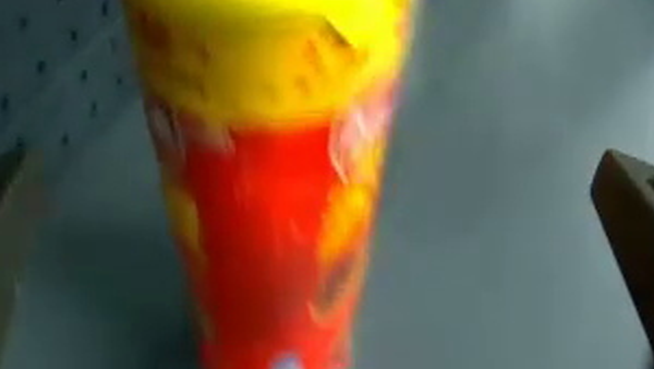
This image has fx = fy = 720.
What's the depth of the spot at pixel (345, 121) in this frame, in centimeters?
16.2 centimeters
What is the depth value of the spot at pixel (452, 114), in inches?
15.5 inches
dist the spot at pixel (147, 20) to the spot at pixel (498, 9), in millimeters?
351 millimeters
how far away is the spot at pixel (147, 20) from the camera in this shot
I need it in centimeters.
14.3 centimeters
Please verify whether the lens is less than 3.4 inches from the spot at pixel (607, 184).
no
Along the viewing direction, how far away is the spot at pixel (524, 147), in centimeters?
37.9 centimeters
